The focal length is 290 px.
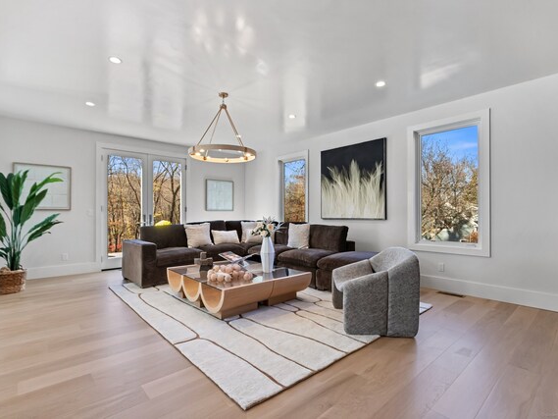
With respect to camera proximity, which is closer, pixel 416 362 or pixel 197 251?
pixel 416 362

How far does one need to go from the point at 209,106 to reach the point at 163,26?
175 cm

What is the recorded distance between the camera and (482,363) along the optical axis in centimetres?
208

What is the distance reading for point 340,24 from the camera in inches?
91.6

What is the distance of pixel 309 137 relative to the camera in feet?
18.9

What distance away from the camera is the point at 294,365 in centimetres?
203

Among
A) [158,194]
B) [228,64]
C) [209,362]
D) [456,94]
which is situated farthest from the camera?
[158,194]

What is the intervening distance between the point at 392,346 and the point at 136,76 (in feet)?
12.0

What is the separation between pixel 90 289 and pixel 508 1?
537 cm

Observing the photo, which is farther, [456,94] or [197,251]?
[197,251]

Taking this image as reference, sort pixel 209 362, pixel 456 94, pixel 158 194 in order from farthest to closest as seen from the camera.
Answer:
pixel 158 194, pixel 456 94, pixel 209 362

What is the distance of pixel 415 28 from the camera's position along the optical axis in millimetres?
2379

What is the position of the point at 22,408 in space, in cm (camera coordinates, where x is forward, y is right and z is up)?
(160, -142, -110)

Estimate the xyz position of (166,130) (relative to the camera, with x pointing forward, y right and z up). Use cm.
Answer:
(520, -202, 142)

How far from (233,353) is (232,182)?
535 cm

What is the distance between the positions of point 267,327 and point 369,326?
913 mm

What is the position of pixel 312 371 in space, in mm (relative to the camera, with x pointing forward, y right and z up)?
(1956, 224, -1091)

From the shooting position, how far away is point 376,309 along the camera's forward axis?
2.54 meters

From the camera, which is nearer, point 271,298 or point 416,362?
point 416,362

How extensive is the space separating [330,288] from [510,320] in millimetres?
1930

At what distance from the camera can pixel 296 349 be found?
2258mm

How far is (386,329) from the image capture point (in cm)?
254

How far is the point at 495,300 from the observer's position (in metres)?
3.52
